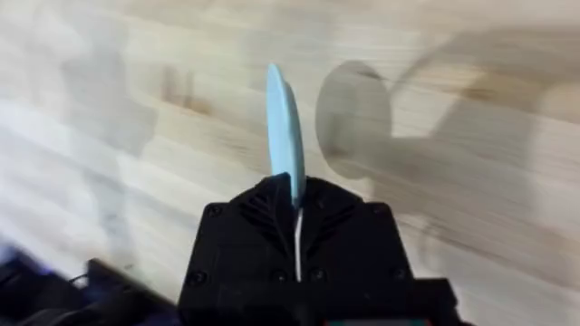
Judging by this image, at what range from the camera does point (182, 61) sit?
0.406 m

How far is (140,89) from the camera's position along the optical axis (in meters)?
0.442

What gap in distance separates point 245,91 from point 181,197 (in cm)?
17.6

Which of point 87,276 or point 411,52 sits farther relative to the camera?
point 87,276

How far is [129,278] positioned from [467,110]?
525mm

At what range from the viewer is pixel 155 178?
461 mm

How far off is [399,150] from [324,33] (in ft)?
0.452

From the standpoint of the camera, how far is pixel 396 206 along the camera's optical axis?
0.338 m

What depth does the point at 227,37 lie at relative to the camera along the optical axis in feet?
1.225

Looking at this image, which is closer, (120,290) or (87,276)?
(120,290)

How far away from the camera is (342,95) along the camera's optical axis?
0.336m

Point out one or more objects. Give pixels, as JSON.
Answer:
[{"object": "plate", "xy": [283, 118]}]

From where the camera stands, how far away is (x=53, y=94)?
20.25 inches

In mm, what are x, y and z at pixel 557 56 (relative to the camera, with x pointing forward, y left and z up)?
(260, -207, 80)

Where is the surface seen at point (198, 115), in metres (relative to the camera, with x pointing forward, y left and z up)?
(0.412, 0.118, 0.053)

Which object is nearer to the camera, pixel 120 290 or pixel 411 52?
pixel 411 52

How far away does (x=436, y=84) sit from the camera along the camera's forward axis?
29.9 cm

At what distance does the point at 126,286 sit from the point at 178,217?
16.1 cm
